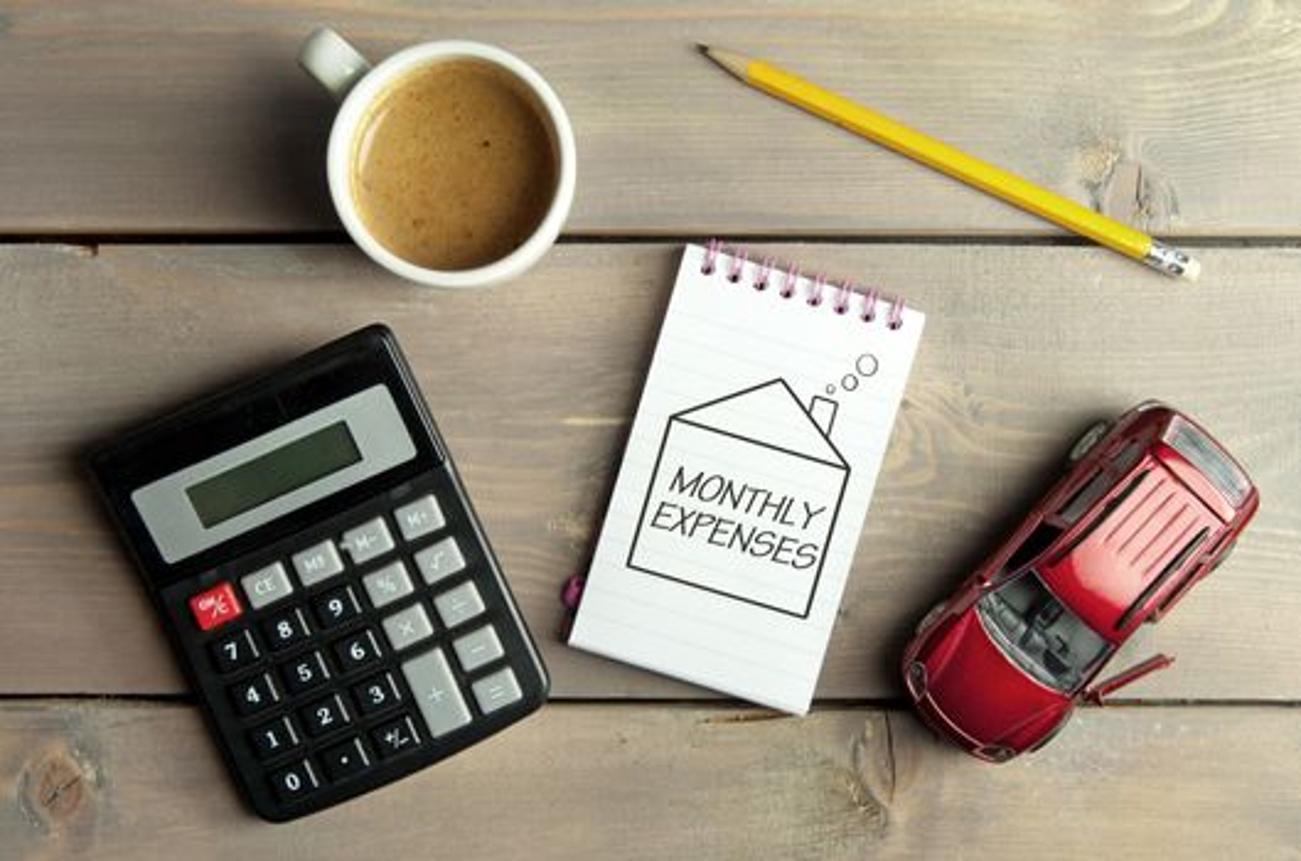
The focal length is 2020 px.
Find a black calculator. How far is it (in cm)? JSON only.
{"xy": [323, 576], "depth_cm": 66.6}
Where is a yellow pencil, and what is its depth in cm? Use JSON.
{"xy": [957, 163], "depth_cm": 67.7}
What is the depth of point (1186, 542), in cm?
65.6
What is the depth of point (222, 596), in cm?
66.7
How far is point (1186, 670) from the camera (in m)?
0.69
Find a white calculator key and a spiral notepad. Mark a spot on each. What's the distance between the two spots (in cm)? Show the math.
White calculator key: pixel (436, 692), depth ≈ 66.7 cm
Spiral notepad: pixel (748, 476), depth ≈ 68.5 cm
Offset across the image ≈ 12.6 cm
Depth offset = 68.5 − 66.7 = 1.8 cm
Distance = √(offset across the image² + depth offset²) = √(12.6² + 1.8²) = 12.7 cm
